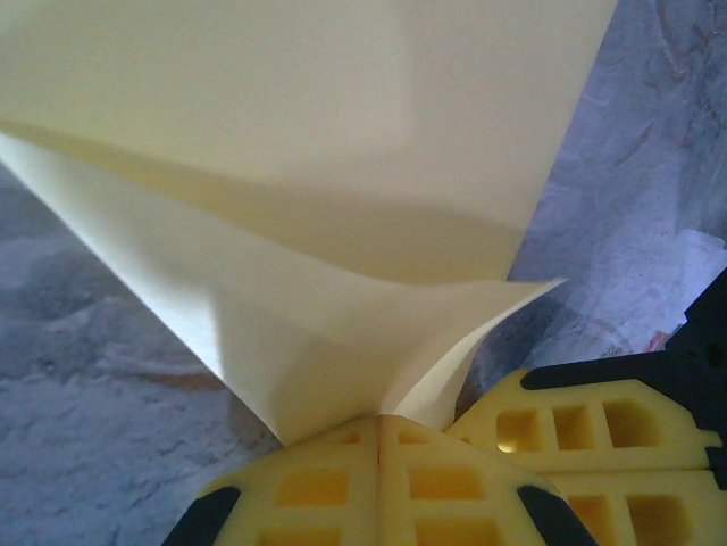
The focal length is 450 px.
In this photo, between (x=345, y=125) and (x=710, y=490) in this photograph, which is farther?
(x=710, y=490)

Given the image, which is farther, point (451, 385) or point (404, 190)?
point (451, 385)

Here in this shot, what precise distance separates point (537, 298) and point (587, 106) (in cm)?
5.3

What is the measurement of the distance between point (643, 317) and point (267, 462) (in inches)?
9.69

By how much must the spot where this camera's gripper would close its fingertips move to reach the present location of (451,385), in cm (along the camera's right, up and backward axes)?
(1.9, 0.8, -1.7)

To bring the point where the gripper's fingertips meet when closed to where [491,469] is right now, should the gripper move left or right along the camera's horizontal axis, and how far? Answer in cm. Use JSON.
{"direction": "right", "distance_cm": 1.7}

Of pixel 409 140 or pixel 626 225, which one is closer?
pixel 409 140

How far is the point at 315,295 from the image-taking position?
2.60 inches

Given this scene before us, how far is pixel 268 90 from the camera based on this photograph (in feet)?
0.163

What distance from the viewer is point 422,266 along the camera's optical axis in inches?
3.25

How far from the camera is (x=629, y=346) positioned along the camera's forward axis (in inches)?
10.00

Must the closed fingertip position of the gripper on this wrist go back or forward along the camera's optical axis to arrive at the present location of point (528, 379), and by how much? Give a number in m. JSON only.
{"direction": "forward", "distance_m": 0.019}

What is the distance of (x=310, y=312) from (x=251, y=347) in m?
0.010

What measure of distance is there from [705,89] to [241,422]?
19.3 centimetres

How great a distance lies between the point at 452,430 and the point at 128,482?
0.074 meters

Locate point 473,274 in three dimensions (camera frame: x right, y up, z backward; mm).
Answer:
(22, 0, -97)

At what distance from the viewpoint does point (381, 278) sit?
7.6 centimetres

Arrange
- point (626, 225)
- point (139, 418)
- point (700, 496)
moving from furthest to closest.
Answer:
point (626, 225) → point (700, 496) → point (139, 418)

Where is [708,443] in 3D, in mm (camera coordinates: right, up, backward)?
(67, -33, -86)

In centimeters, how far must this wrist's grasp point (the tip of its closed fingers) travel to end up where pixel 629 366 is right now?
6.2

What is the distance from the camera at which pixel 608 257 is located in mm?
159

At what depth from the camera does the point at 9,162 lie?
37 millimetres

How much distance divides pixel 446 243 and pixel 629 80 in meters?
0.074

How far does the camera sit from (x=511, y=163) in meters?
0.090

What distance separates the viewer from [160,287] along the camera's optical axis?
0.049m

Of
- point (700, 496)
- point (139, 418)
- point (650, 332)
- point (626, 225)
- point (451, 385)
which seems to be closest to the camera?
point (139, 418)

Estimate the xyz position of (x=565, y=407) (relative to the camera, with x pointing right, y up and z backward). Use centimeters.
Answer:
(4.6, -3.1, -10.3)
